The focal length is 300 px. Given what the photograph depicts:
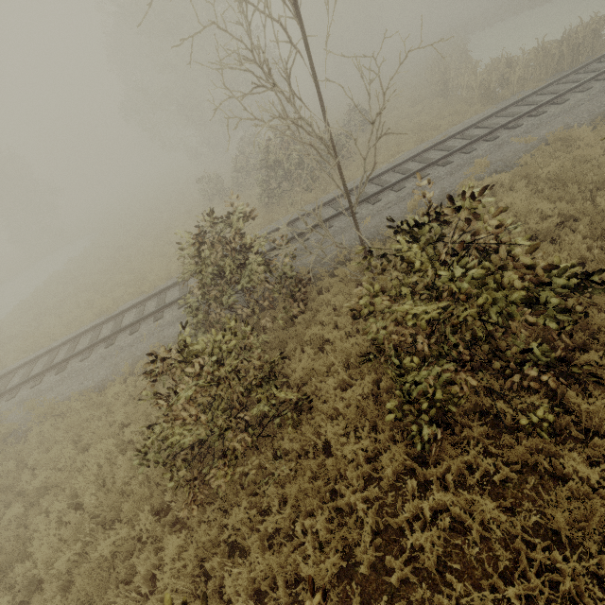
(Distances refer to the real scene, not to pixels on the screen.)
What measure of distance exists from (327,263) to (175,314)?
5769mm

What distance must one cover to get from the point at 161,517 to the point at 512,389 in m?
7.05

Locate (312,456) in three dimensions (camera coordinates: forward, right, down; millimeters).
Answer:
(5176, 170, 2628)

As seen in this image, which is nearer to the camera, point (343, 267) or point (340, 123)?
point (343, 267)

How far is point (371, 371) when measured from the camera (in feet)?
20.4

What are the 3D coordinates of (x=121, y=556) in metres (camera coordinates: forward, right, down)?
(5.62, -3.37, 4.72)

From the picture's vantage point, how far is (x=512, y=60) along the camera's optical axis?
15805mm

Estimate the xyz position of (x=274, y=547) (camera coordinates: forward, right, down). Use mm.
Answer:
(4625, -426, 3751)

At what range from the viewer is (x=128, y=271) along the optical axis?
59.0 ft

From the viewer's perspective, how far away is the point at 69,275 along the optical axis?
22.3 meters

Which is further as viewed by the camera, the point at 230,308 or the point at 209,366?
the point at 230,308

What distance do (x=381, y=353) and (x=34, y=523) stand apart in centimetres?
876

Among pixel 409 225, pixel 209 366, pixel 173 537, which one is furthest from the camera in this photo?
pixel 173 537

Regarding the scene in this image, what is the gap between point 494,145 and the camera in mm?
11297

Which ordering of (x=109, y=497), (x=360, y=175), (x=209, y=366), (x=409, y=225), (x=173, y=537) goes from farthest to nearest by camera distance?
(x=360, y=175) → (x=109, y=497) → (x=173, y=537) → (x=209, y=366) → (x=409, y=225)

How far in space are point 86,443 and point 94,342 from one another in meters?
4.18

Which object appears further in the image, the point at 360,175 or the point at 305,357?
the point at 360,175

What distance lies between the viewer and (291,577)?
457 cm

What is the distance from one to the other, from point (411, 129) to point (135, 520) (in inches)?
774

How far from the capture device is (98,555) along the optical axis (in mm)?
5410

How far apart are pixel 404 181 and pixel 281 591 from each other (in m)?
12.2

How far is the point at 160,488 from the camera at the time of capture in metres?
6.18

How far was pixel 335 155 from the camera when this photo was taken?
6559 millimetres
